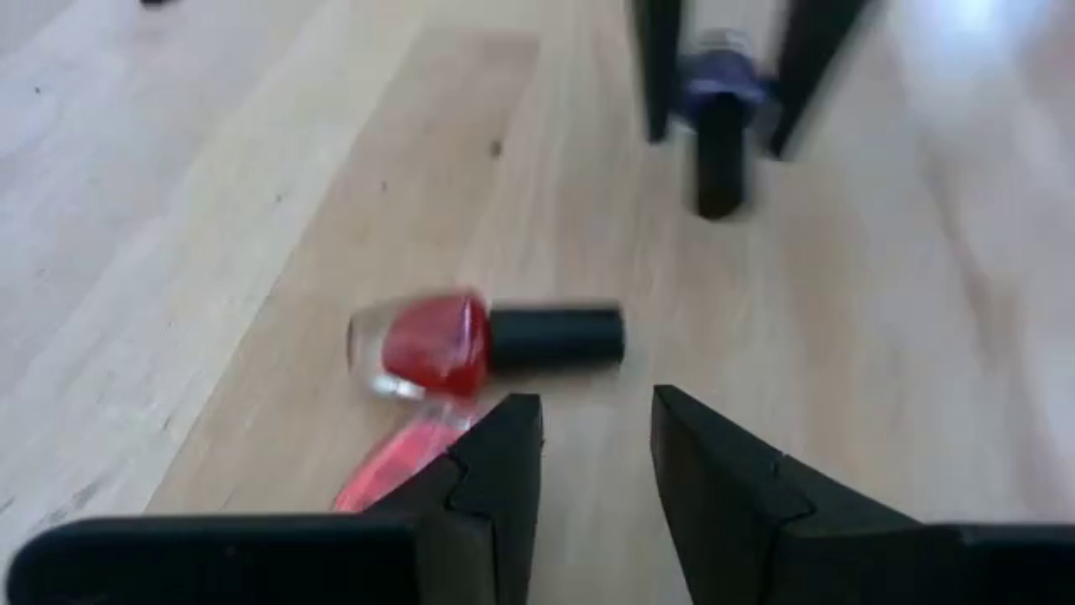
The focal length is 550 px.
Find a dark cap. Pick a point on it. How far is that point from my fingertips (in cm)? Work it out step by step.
Where the fingertips would meet: pixel (592, 403), depth ≈ 11.0 cm
Dark cap: pixel (543, 338), depth ≈ 12.8 cm
Ahead = object depth - fingertip depth = 12.8 - 11.0 = 1.8 cm
Right of the fingertips ≈ -1.0 cm
Down from the fingertips ≈ -1.2 cm
Straight-line distance = √(ahead² + right² + down²) = √(1.8² + (-1.0)² + (-1.2)²) = 2.4 cm
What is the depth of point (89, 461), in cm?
11.9
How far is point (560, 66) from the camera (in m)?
0.206
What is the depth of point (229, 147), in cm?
17.7
